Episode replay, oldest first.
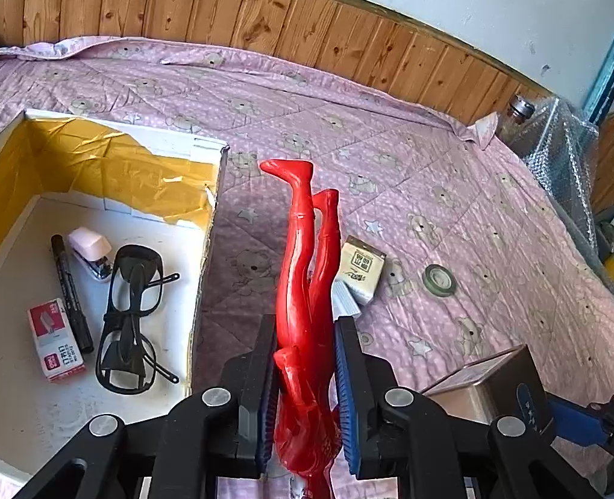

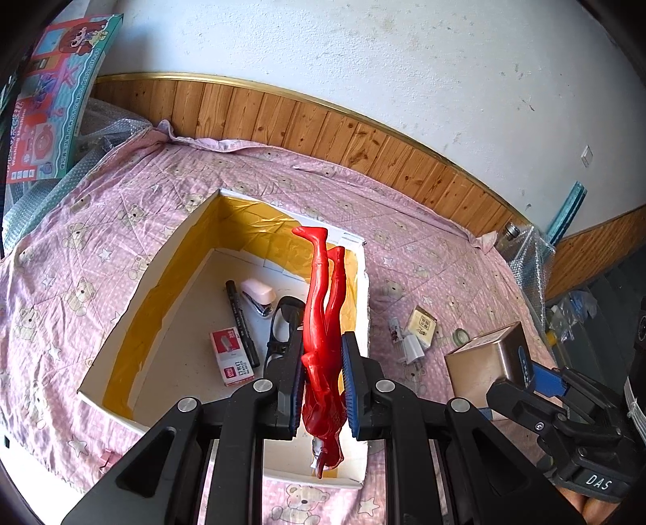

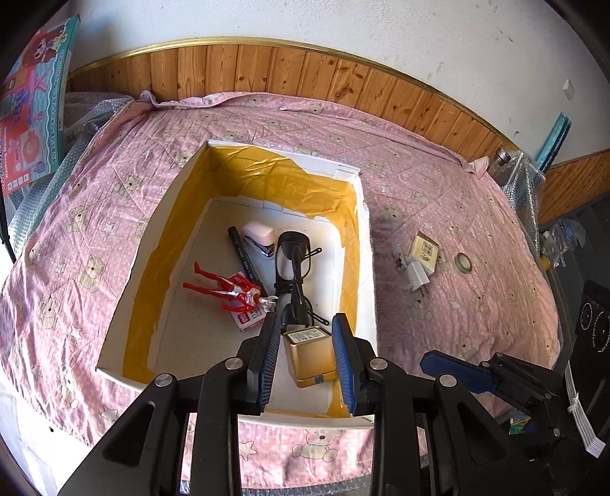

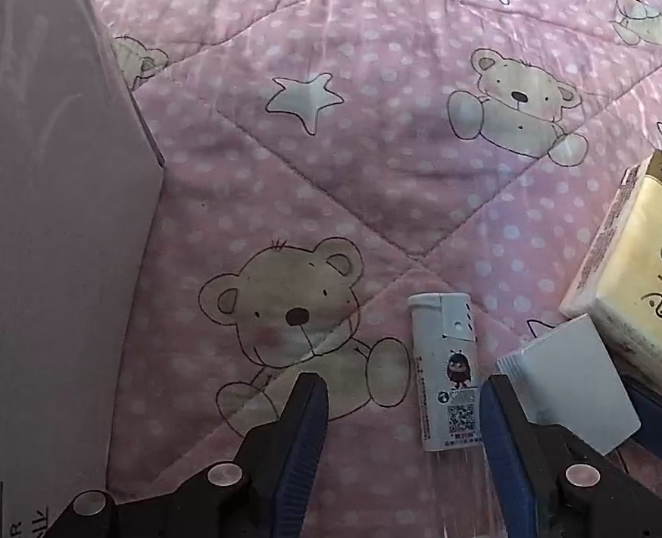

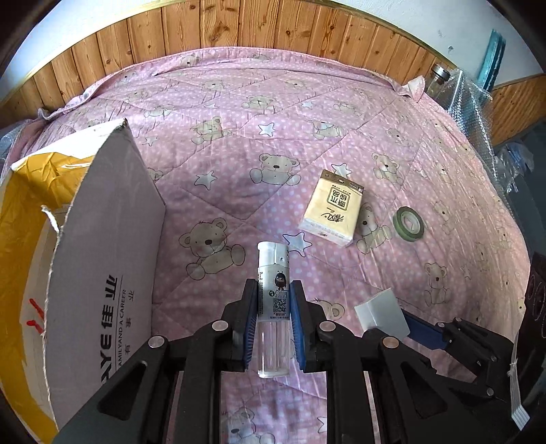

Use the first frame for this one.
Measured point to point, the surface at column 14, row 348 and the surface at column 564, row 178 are one hundred nineteen centimetres apart.
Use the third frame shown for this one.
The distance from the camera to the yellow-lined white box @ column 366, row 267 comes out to twenty-two centimetres.
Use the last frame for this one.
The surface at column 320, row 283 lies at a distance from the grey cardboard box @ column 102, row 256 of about eighteen centimetres.
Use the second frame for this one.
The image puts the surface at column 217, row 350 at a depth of twenty-seven centimetres.
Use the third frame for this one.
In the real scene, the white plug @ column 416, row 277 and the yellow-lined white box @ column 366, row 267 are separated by eighteen centimetres, point to point.
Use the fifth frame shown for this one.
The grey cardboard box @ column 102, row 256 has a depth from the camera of ten centimetres.
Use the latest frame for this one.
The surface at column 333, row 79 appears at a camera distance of forty-three centimetres.
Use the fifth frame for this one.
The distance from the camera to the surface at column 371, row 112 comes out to thirty-seven centimetres.
